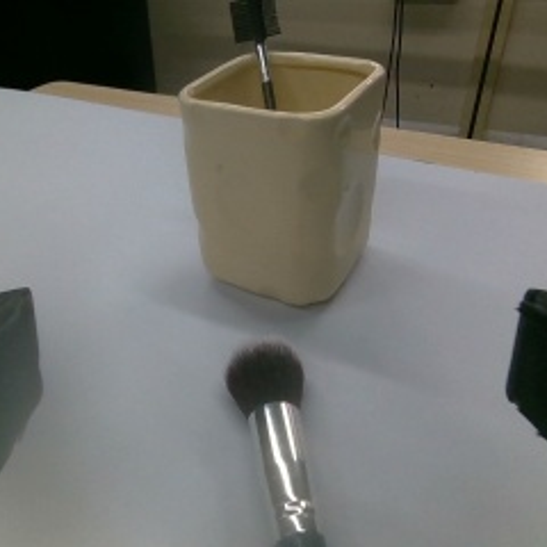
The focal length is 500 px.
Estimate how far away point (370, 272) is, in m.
0.286
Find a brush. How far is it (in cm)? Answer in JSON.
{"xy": [276, 427], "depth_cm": 19.3}
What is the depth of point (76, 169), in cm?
42.8
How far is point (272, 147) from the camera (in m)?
0.209
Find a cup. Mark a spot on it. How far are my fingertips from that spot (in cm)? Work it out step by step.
Where the fingertips would meet: pixel (265, 310), depth ≈ 11.2 cm
Cup: pixel (283, 172), depth ≈ 21.4 cm
Forward = object depth − fingertip depth = 21.4 − 11.2 = 10.2 cm
Right of the fingertips ≈ 1.6 cm
Down from the fingertips ≈ -5.2 cm
Total distance = √(forward² + right² + down²) = √(10.2² + 1.6² + (-5.2)²) = 11.6 cm
